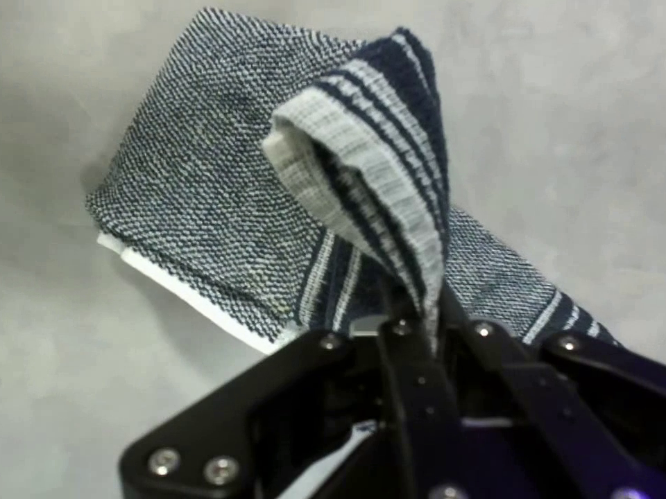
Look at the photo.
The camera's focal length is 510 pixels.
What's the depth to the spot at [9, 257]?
12.4 in
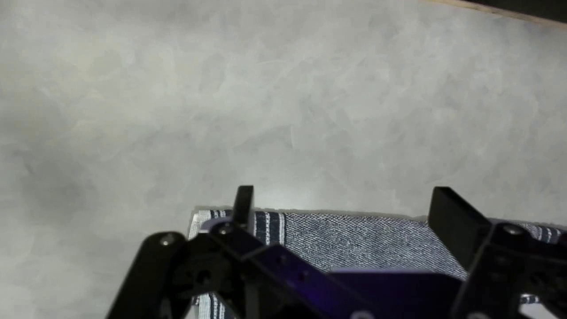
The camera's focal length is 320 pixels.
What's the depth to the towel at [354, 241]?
18.0 in
